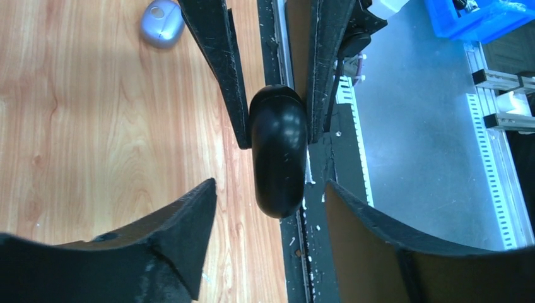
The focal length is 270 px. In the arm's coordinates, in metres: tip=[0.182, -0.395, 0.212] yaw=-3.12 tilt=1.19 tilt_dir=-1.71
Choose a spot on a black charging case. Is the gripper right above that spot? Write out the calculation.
Black charging case: pixel (278, 148)
Spot straight below the gripper: (269, 186)
Gap right in the image ≈ -0.013 m, after correcting for the viewing angle (in raw pixels, the point is right of the landing spot)
Gap up in the image ≈ 0.007 m
Image right, in the arm's axes = (cos(yaw), sin(yaw)) = (cos(-3.12), sin(-3.12)) = (-1.000, -0.022)
Image up, in the arm's axes = (-sin(yaw), cos(yaw)) = (0.022, -1.000)
Move = gap right * image right + gap up * image up = -0.013 * (-1.000, -0.022) + 0.007 * (0.022, -1.000) = (0.013, -0.007) m
New position = tip + move = (0.182, -0.395) + (0.013, -0.007) = (0.195, -0.402) m
Length of the move = sqrt(0.013^2 + (-0.007)^2) = 0.015 m
Lined up (within 0.02 m)? 0.015 < 0.02, so yes
